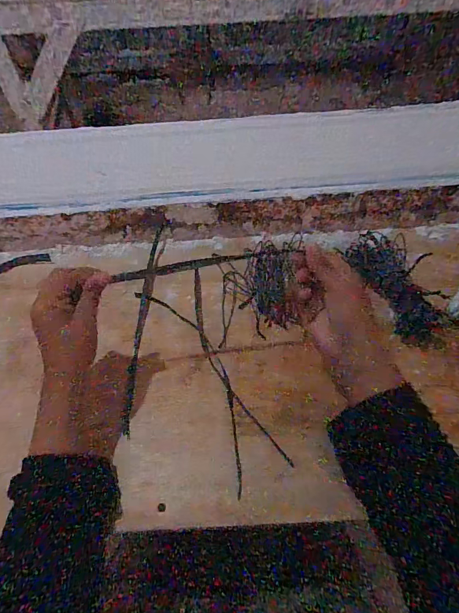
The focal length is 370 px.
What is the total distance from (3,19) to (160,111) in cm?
51.0

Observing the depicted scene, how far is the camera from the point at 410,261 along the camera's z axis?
48.9cm

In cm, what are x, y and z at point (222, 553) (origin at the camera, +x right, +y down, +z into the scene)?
(-0.6, 23.2, 34.5)

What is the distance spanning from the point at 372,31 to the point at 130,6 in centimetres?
70.7

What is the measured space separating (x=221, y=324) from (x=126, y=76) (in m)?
1.173

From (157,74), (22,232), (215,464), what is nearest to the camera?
(215,464)

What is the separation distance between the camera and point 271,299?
0.493 m

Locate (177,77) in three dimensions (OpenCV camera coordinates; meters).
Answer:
(-0.179, -0.771, 1.285)

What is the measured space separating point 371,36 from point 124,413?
1.261 metres

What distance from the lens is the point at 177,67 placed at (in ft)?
4.152

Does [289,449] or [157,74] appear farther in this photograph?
[157,74]

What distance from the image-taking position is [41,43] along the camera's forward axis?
1.150m

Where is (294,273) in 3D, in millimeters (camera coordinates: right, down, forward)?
(87, -43, 516)

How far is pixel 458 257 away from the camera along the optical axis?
1.820 feet

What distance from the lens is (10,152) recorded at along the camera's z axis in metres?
0.692

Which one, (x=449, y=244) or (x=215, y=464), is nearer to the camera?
(x=215, y=464)

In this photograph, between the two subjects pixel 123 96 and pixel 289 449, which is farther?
pixel 123 96

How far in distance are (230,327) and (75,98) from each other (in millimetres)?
1229

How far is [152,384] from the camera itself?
0.426m

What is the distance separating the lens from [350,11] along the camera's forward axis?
118.9cm

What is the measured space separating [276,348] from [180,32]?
3.873ft

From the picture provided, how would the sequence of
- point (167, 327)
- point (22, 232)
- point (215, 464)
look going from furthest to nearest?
1. point (22, 232)
2. point (167, 327)
3. point (215, 464)

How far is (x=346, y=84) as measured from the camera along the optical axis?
1.213 metres
